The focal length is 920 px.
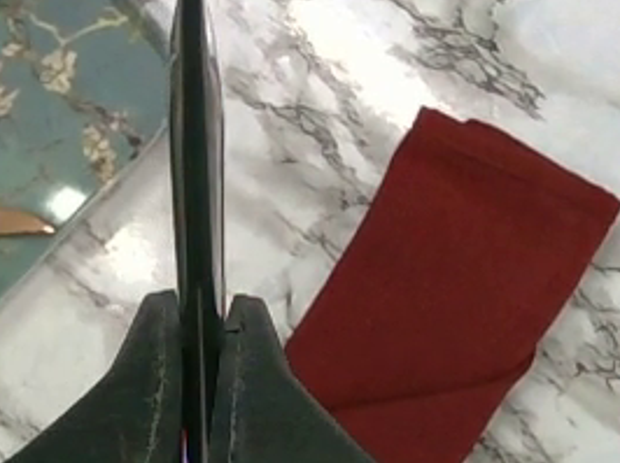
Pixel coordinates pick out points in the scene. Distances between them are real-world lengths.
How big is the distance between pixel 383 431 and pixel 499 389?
1.90 inches

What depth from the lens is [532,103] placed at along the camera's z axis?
39.9 cm

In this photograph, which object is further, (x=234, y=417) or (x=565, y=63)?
(x=565, y=63)

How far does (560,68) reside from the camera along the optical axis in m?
0.397

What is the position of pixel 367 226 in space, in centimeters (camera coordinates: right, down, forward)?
(2.4, -0.2, 39.4)

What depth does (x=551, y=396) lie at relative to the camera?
38.1 centimetres

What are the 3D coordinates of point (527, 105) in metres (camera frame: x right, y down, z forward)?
(0.093, -0.054, 0.399)

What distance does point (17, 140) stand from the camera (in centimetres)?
47.4

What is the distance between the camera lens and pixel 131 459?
83 mm

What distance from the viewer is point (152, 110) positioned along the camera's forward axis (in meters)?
0.453

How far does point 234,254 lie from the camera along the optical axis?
433mm

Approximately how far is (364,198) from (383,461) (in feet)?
0.383

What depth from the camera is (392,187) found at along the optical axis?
15.43 inches

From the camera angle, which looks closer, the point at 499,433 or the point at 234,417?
the point at 234,417

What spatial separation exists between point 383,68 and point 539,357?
0.477ft

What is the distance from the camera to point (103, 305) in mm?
452

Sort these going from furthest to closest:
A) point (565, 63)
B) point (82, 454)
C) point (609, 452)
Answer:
point (565, 63)
point (609, 452)
point (82, 454)

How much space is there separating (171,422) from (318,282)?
0.324 meters

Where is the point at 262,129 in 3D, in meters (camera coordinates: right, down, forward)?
(-0.023, -0.049, 0.437)

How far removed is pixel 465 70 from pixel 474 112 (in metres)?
0.020

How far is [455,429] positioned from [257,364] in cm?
26.6

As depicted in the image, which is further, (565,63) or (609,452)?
(565,63)

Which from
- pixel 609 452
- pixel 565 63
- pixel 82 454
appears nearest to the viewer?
pixel 82 454
